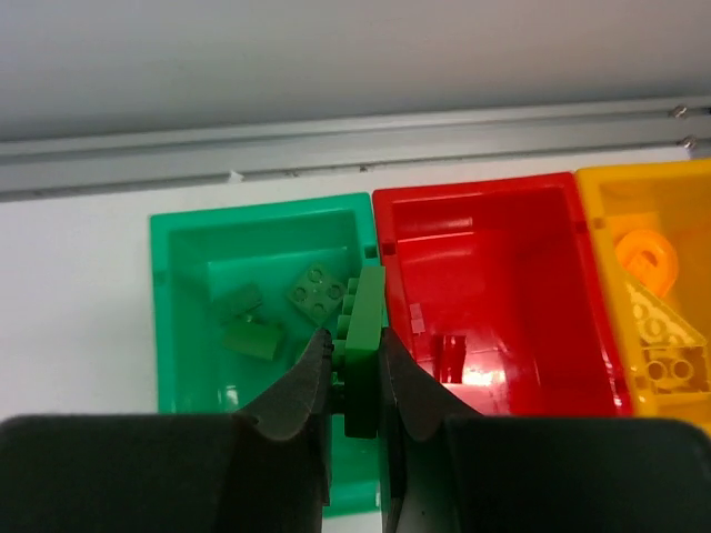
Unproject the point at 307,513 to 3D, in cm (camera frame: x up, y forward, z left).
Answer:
(-3.6, 6.4, 0.8)

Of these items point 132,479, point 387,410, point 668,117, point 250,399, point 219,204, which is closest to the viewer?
point 132,479

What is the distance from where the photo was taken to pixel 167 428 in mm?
34

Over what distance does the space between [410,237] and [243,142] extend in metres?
0.152

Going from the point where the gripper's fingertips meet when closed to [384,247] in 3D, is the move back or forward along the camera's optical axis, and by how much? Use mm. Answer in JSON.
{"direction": "forward", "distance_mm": 86}

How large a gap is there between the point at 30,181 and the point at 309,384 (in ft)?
1.091

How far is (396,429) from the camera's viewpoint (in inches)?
2.75

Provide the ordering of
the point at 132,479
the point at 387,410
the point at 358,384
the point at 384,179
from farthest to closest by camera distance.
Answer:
the point at 384,179 → the point at 358,384 → the point at 387,410 → the point at 132,479

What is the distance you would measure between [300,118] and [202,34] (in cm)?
10.8

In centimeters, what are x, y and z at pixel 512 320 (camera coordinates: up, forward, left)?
(-3.6, 30.9, -10.7)

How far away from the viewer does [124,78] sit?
28.7cm

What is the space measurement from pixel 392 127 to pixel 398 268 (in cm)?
16.9

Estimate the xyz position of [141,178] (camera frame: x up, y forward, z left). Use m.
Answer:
(0.068, 0.323, 0.163)

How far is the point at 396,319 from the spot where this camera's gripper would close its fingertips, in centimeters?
8.2

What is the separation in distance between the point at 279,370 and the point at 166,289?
0.099m

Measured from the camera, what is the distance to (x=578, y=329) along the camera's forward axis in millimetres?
250

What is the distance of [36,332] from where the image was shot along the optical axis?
290mm

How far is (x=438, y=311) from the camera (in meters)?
0.307

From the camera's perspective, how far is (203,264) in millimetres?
291

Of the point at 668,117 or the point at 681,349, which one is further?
the point at 668,117

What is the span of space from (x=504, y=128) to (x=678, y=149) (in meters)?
0.148

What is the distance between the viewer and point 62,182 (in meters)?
0.317

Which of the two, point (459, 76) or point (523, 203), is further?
point (459, 76)

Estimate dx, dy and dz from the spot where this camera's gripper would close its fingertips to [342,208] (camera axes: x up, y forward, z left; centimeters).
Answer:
(5.7, 9.1, 0.8)

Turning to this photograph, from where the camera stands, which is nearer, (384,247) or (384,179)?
(384,247)

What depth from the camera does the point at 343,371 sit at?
0.387ft

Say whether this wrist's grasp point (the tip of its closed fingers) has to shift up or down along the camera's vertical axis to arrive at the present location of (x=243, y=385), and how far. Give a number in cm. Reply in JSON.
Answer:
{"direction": "down", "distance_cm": 5.4}
